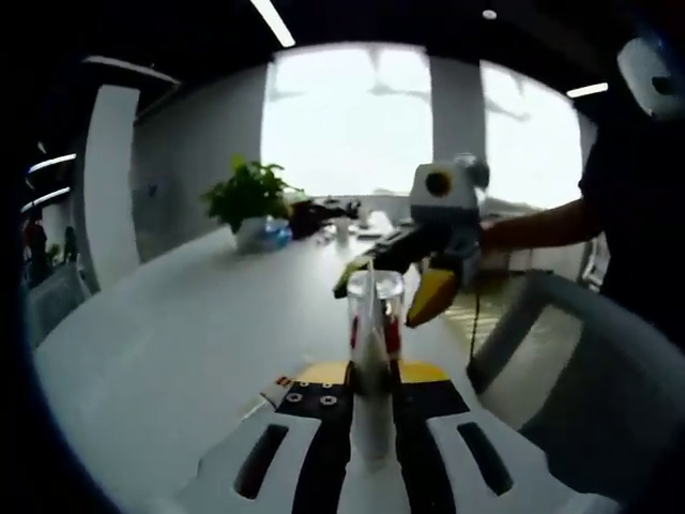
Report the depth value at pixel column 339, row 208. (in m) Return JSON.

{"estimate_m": 1.33}

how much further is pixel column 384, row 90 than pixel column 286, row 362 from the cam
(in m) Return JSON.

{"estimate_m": 1.45}

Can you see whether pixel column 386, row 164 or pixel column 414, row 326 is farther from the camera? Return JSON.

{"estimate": "pixel column 386, row 164"}

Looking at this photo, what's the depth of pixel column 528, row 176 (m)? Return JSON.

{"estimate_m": 1.97}

